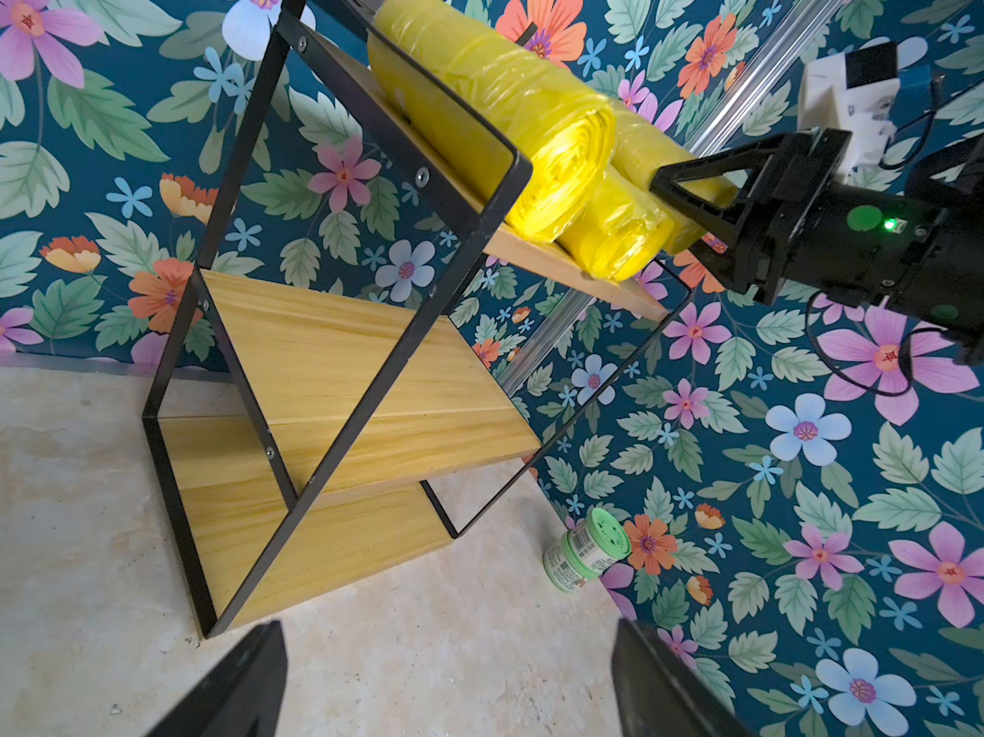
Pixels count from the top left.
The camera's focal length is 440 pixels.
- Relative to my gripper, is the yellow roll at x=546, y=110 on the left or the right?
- Right
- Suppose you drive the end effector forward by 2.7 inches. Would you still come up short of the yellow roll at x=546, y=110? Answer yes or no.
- Yes
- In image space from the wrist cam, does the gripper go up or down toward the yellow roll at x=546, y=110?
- Up
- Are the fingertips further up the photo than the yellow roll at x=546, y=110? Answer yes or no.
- No
